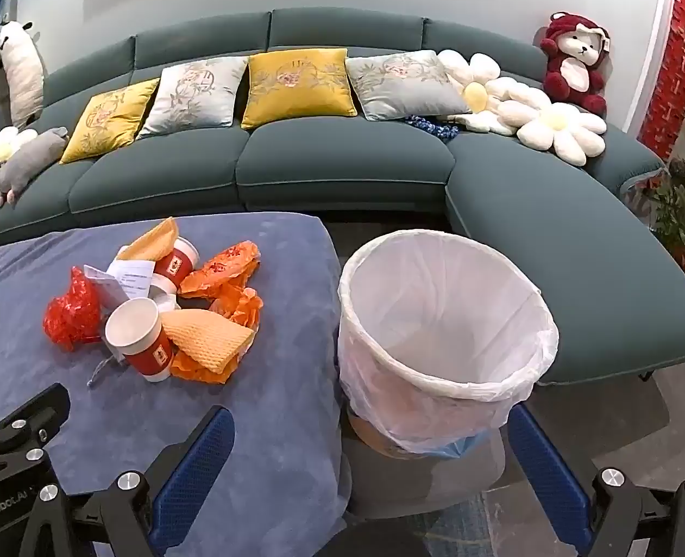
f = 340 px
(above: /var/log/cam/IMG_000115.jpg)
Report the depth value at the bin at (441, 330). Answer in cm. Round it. 50 cm
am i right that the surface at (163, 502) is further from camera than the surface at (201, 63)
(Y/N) N
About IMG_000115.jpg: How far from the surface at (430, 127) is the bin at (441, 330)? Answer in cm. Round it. 91 cm
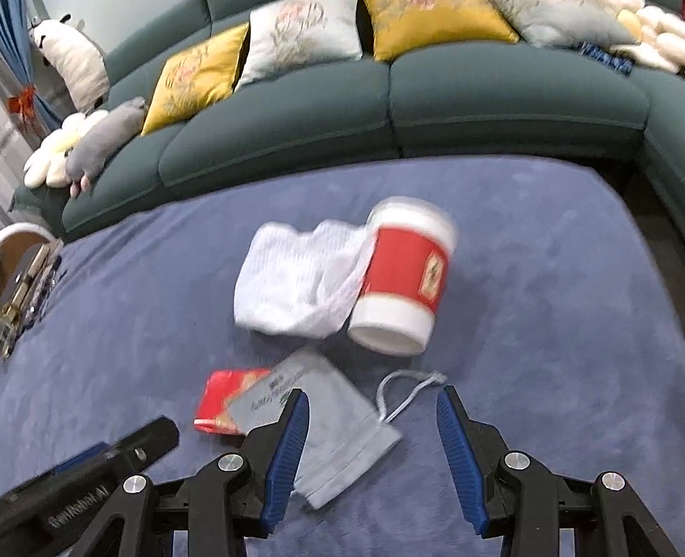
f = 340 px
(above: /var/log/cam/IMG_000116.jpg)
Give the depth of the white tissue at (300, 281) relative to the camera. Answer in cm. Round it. 26 cm
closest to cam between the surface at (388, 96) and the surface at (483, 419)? the surface at (483, 419)
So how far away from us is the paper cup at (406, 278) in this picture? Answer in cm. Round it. 20 cm
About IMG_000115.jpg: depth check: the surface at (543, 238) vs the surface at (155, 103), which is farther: the surface at (155, 103)
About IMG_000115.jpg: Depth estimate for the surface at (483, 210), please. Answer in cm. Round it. 80 cm
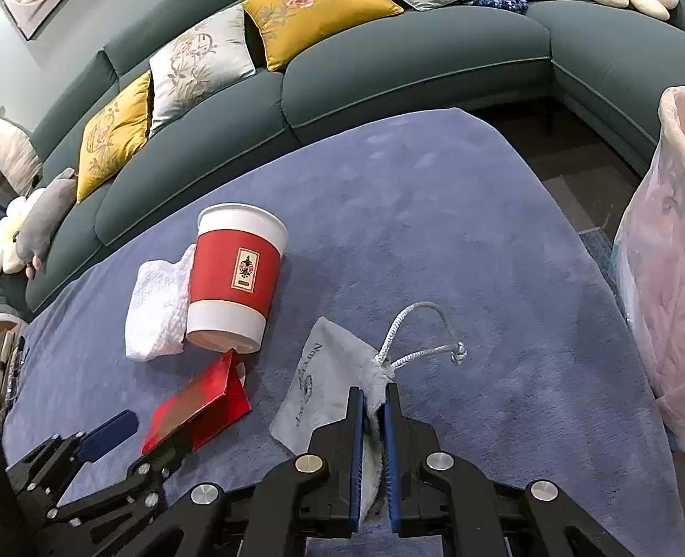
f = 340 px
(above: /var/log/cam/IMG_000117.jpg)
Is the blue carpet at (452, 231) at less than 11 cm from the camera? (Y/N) N
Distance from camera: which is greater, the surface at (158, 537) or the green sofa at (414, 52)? the green sofa at (414, 52)
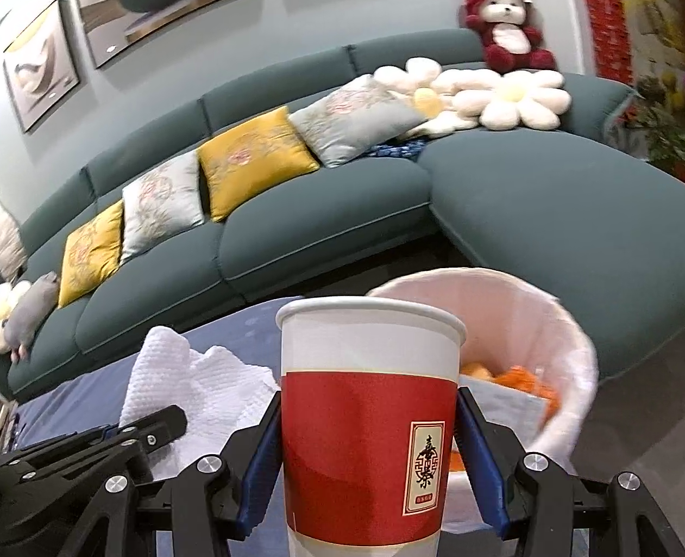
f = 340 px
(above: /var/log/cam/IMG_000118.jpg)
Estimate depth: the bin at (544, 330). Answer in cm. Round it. 29 cm
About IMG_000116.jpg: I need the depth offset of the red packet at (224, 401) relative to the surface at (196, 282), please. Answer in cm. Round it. -12 cm
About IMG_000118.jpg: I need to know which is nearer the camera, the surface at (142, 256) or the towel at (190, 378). the towel at (190, 378)
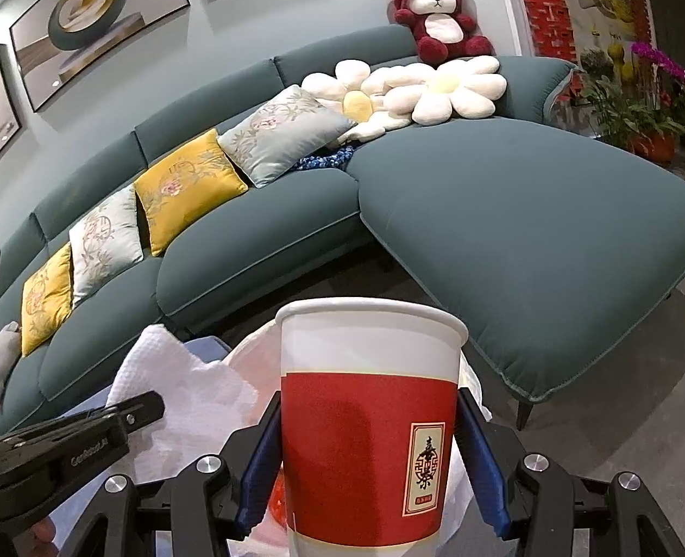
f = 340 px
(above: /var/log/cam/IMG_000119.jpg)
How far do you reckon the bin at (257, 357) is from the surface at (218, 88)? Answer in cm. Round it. 140 cm
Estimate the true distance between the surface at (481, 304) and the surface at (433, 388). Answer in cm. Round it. 43 cm
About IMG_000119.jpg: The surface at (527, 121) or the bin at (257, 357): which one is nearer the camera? the bin at (257, 357)
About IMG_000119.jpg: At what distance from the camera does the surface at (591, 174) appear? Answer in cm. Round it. 58 cm
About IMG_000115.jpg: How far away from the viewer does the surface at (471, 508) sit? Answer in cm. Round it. 58 cm
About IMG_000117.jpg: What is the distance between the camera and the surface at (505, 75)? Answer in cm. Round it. 64 cm
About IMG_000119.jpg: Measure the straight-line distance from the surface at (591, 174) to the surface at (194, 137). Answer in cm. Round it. 146 cm
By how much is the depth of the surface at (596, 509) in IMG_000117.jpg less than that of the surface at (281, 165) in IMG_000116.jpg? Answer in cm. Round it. 76 cm
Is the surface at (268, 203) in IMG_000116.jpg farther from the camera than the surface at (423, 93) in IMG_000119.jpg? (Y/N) N
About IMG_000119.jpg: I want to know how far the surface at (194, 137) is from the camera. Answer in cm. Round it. 130 cm
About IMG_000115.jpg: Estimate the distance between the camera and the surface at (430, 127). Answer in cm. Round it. 112 cm
